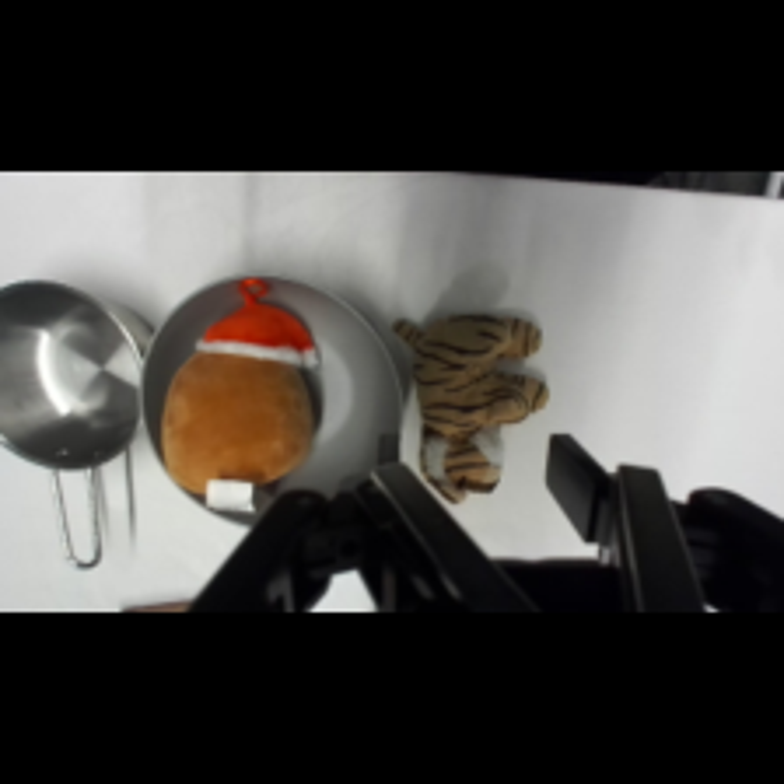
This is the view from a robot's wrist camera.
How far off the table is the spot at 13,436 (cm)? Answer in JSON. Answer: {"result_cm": 4.0}
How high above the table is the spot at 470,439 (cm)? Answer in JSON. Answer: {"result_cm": 5.0}
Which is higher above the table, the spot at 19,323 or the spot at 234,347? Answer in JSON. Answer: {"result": "spot at 234,347"}
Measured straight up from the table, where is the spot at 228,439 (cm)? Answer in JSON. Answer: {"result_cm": 8.6}
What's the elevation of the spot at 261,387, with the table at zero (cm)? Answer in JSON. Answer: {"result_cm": 7.1}
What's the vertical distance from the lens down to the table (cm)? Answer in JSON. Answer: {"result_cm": 33.0}
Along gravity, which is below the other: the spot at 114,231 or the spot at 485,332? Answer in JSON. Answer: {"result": "spot at 114,231"}
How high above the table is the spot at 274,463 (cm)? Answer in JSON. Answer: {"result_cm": 7.1}
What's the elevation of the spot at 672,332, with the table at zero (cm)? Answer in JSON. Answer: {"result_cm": 0.0}
